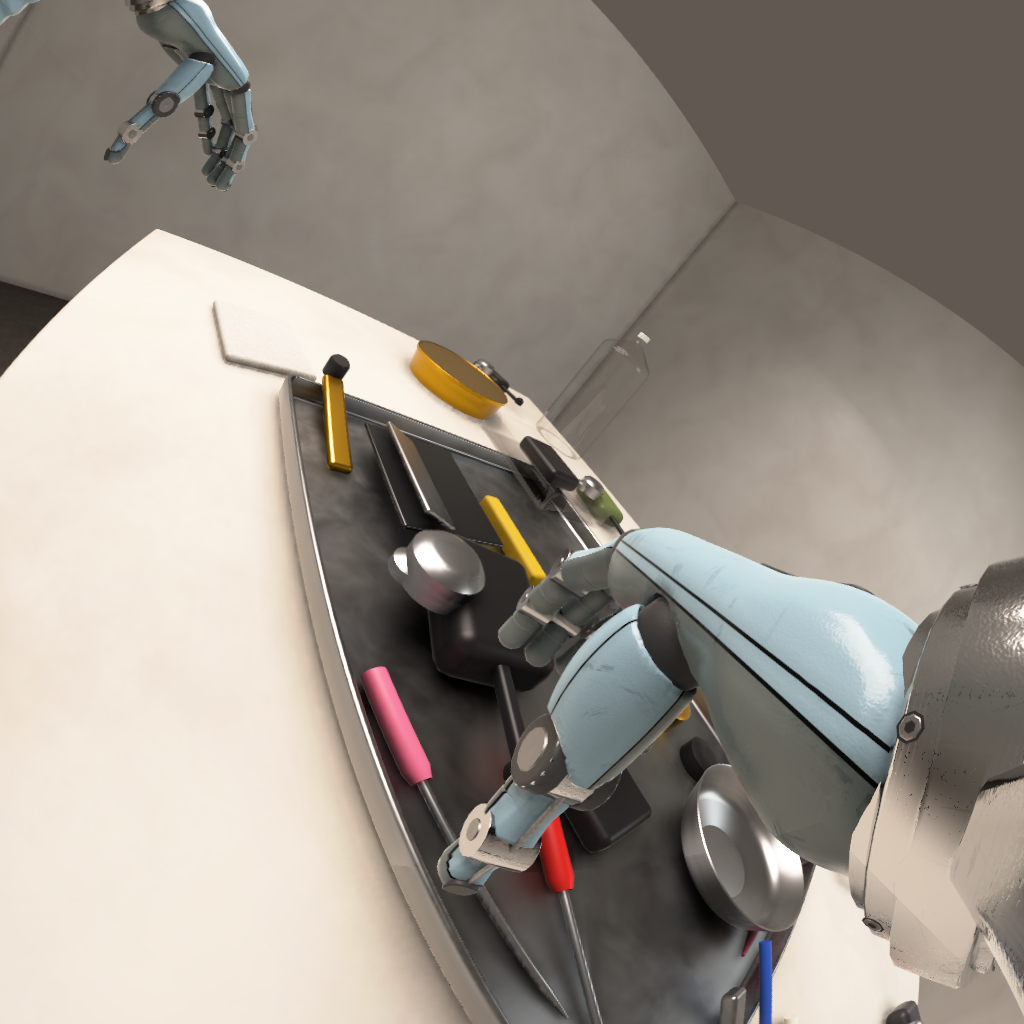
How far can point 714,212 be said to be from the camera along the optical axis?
8.231 ft

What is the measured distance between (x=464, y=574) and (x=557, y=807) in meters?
0.280

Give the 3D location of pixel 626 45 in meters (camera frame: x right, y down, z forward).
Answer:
(0.611, -2.490, 1.478)

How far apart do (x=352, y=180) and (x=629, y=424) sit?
7.053 feet

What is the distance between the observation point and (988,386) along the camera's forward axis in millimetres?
1324

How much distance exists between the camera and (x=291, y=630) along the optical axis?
0.323m

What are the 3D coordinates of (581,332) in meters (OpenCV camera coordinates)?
(0.459, -1.186, 2.848)

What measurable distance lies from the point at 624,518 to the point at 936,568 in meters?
1.701

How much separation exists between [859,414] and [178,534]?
103.31 inches

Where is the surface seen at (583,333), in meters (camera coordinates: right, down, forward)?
(0.474, -1.184, 2.861)

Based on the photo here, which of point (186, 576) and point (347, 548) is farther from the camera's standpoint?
point (347, 548)

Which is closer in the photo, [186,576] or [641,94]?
[186,576]

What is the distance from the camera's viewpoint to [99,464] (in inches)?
11.15

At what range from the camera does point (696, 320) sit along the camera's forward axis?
2619 mm

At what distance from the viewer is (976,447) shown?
1.372 metres

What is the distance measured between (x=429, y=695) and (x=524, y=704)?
0.108 m

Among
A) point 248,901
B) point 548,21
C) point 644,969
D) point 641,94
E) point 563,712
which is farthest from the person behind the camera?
point 641,94

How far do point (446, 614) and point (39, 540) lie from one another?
13.51 inches

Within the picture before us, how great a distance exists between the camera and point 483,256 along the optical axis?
7.206ft

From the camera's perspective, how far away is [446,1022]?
145 millimetres

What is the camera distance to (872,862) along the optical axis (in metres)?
0.031

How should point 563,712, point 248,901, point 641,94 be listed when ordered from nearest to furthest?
point 563,712
point 248,901
point 641,94

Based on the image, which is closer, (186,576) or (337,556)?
(186,576)
